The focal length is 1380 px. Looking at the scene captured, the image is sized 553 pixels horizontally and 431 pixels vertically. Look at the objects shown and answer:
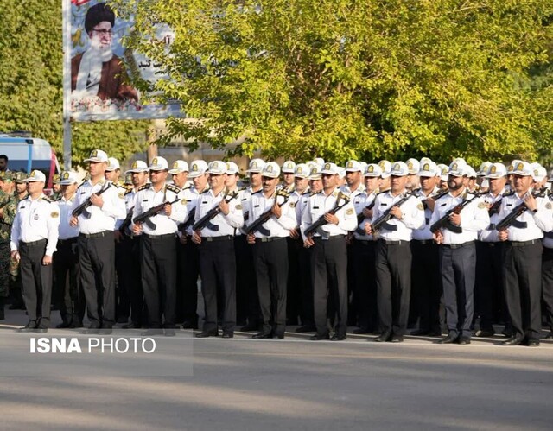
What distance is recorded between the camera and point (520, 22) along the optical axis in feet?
77.3

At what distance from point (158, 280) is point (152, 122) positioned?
3145 cm

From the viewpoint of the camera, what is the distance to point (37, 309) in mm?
16844

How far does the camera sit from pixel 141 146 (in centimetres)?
4544

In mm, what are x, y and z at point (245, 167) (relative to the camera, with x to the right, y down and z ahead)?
(-1170, -1812, 52625)

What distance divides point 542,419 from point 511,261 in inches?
204

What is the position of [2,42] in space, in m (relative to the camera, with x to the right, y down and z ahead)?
(-7.50, -4.72, 37.72)

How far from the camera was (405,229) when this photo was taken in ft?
50.8

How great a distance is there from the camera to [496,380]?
12.0m

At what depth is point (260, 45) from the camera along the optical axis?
72.0 feet

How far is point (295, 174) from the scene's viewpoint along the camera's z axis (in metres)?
16.9

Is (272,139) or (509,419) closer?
(509,419)

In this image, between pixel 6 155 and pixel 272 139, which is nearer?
pixel 272 139

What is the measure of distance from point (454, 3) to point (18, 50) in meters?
19.2

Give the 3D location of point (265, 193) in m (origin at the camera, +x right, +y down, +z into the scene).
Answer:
(-0.12, -0.26, 15.96)

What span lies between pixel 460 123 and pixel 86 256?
8.60 m

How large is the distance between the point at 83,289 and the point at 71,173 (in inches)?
72.1

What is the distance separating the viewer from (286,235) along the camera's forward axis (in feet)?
52.0

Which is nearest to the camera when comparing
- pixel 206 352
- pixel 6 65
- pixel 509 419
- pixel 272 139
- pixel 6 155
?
pixel 509 419

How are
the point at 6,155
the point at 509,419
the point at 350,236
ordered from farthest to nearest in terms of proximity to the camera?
the point at 6,155, the point at 350,236, the point at 509,419

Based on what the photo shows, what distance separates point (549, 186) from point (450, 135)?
655cm

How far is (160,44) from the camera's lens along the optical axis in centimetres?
2302
